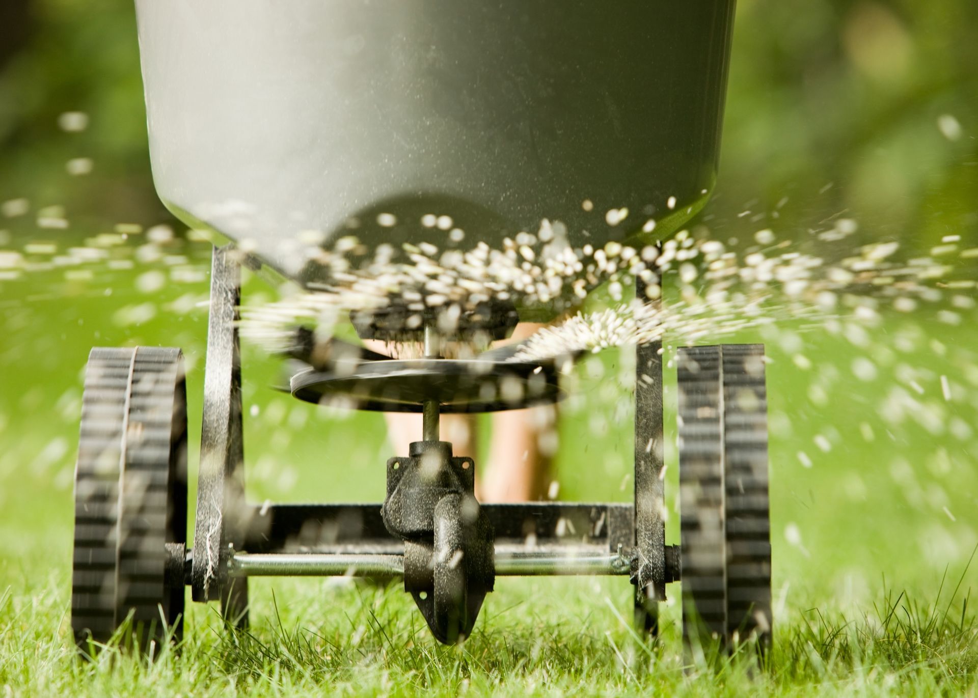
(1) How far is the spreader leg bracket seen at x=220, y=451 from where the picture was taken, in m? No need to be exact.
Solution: I'd say 1.16 metres.
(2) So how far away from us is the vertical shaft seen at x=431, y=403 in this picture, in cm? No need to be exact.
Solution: Depth: 125 centimetres.
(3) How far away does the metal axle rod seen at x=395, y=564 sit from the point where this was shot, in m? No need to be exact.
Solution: I'd estimate 1.14 metres.
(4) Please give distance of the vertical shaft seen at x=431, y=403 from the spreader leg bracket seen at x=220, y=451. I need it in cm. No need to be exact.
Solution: roughly 19 centimetres
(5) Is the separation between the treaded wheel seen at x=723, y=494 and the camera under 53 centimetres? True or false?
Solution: false
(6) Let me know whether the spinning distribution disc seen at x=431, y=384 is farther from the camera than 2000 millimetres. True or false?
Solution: false
